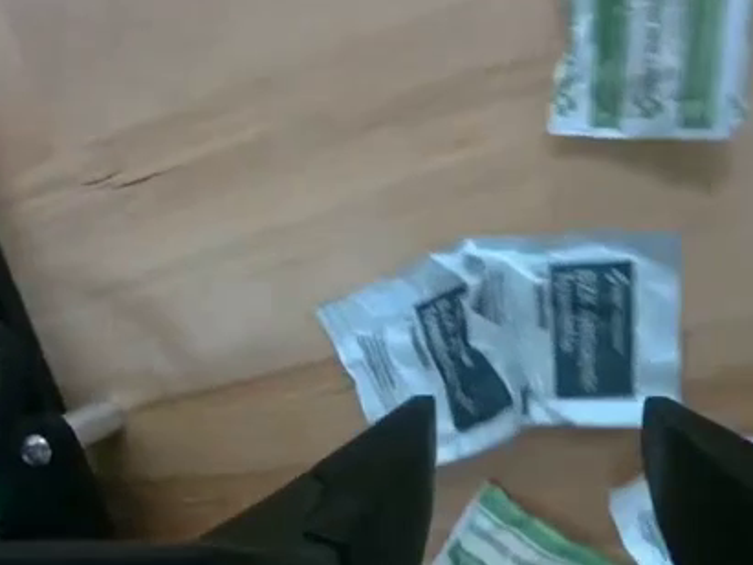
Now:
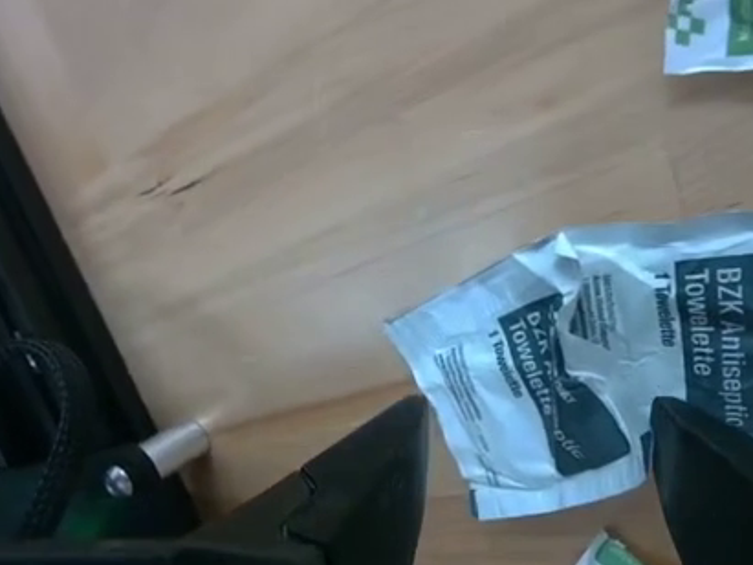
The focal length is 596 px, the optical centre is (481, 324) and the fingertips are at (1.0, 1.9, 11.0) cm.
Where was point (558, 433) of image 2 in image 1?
[459, 395]
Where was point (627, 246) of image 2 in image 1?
[516, 252]
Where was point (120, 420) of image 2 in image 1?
[32, 394]
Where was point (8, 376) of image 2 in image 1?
out of view
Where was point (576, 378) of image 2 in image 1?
[476, 349]
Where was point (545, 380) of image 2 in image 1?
[450, 354]
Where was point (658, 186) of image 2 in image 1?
[537, 211]
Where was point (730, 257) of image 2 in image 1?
[587, 264]
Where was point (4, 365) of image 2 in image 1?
out of view
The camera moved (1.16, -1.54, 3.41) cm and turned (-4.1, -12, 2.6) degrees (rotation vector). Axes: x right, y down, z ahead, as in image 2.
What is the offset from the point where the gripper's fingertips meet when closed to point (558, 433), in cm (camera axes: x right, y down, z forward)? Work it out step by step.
Match in image 1: (459, 395)
Lens distortion: small
With the camera's turn undone = (459, 395) rotated by (4.1, 12, -2.6) degrees = (587, 351)
Disparity in y = 351 − 433 = -82 px
Pixels from centre = 351 − 324 = 27 px
Depth = (focal length × move down − pixels from centre × move ahead) / disparity = (596 × (-1.54) − 27 × 3.41) / (-82) = (-917.84 − 92.07) / (-82) = -1009.91 / (-82) = 12.3 cm
Right of the camera = (x − centre x) × depth / focal length = (558 − 481) × 12.3 / 596 = 1.6 cm
Down from the camera = (y − centre y) × depth / focal length = (433 − 324) × 12.3 / 596 = 2.2 cm
Offset = (right, down, depth) − fingertips = (1.6, 2.2, 12.3) − (1.0, 1.9, 11.0) = (0.6, 0.3, 1.3) cm
If I closed now, would that point be between the fingertips? maybe
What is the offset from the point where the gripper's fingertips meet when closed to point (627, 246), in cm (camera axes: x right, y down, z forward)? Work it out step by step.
Match in image 1: (516, 252)
Lens distortion: small
With the camera's turn undone = (516, 252) rotated by (4.1, 12, -2.6) degrees = (641, 200)
Disparity in y = 200 − 246 = -46 px
Pixels from centre = 200 − 324 = -124 px
Depth = (focal length × move down − pixels from centre × move ahead) / disparity = (596 × (-1.54) − (-124) × 3.41) / (-46) = (-917.84 − (-422.84)) / (-46) = -495 / (-46) = 10.8 cm
Right of the camera = (x − centre x) × depth / focal length = (627 − 481) × 10.8 / 596 = 2.6 cm
Down from the camera = (y − centre y) × depth / focal length = (246 − 324) × 10.8 / 596 = -1.4 cm
Offset = (right, down, depth) − fingertips = (2.6, -1.4, 10.8) − (1.0, 1.9, 11.0) = (1.6, -3.3, -0.2) cm
If I closed now, would that point be between the fingertips? no
